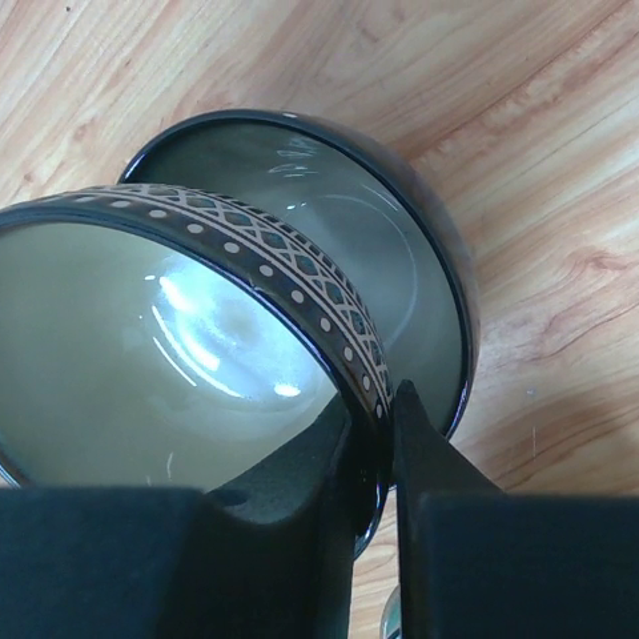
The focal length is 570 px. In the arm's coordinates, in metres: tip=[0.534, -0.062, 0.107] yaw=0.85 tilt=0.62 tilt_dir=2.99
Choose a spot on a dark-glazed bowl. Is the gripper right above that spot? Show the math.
Dark-glazed bowl: pixel (151, 360)
Going straight down, the gripper lands at: (426, 341)
Gap right in the image ~ -0.069 m
Gap up in the image ~ 0.000 m
Image right, in the arm's axes = (cos(yaw), sin(yaw)) = (cos(0.85), sin(0.85)) = (0.660, 0.751)
Image up, in the arm's axes = (-sin(yaw), cos(yaw)) = (-0.751, 0.660)
Move = gap right * image right + gap up * image up = -0.069 * (0.660, 0.751) + 0.000 * (-0.751, 0.660) = (-0.046, -0.052) m
New position = tip + move = (0.534, -0.062) + (-0.046, -0.052) = (0.488, -0.114) m
Distance to move = sqrt((-0.046)**2 + (-0.052)**2) = 0.069 m
Lined up (within 0.02 m)? 0.069 >= 0.02, so no
